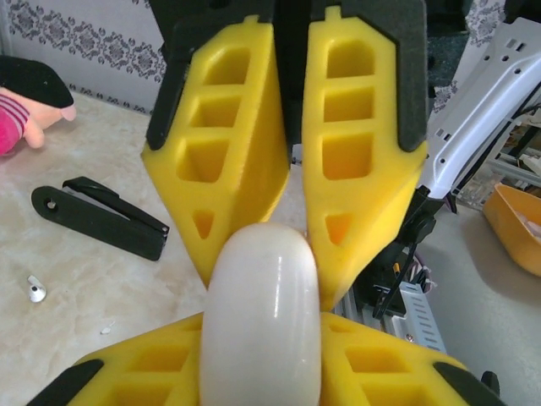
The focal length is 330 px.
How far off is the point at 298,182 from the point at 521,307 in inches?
16.56

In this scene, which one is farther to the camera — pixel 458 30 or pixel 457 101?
pixel 457 101

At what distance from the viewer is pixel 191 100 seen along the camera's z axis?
0.259 ft

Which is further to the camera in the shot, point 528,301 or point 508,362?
point 528,301

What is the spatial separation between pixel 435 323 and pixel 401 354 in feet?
1.485

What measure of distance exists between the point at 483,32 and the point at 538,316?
0.494m

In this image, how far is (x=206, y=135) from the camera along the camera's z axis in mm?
76

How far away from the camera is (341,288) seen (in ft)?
0.231

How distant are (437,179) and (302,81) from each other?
1.054 feet

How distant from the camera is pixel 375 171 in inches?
2.66

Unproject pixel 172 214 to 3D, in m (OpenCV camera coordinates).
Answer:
(-0.021, 0.002, 0.076)

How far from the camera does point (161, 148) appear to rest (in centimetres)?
7.7

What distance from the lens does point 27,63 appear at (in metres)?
0.467

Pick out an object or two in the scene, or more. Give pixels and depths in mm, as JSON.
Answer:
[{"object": "smooth white pebble-shaped charging case", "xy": [262, 321], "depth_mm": 57}, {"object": "earbud", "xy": [35, 289], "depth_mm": 306}]

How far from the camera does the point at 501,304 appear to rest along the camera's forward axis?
0.527 m

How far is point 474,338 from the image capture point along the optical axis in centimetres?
44.9

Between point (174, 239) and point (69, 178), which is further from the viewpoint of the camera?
point (69, 178)

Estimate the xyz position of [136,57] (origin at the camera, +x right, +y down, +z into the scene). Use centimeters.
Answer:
(-26.2, -30.3, 67.4)
